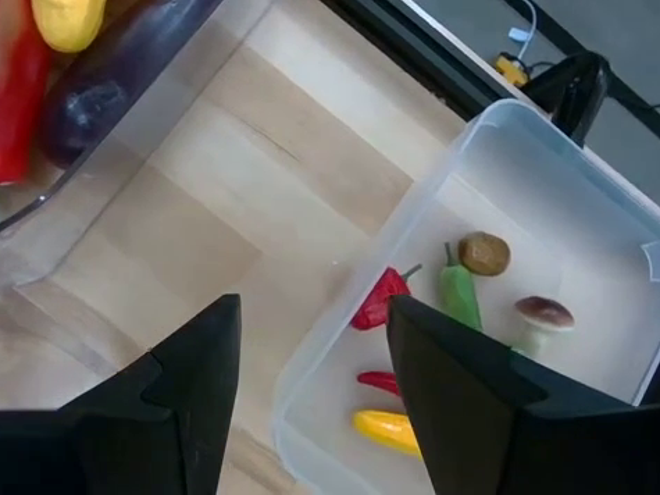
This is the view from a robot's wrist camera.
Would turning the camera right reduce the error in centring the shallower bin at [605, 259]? yes
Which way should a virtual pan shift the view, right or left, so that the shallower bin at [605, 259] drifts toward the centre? right
